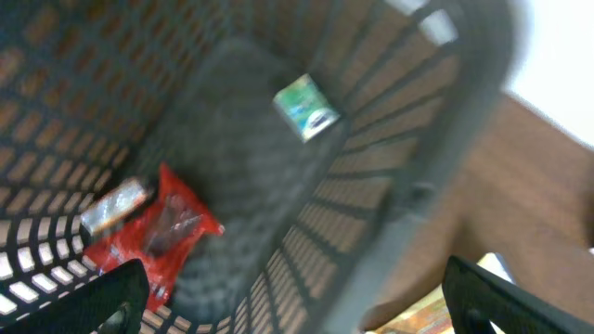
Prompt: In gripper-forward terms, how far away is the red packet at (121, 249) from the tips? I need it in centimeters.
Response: Still 20.6 cm.

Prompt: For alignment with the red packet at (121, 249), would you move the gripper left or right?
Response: Left, judging by the image.

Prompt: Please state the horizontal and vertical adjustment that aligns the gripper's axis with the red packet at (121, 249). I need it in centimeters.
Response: Shift 21.0 cm to the left and 17.2 cm down.

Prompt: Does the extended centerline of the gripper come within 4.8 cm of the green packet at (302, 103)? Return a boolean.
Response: True

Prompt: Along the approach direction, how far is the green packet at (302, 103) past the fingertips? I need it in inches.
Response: I'd say 12.9 in.

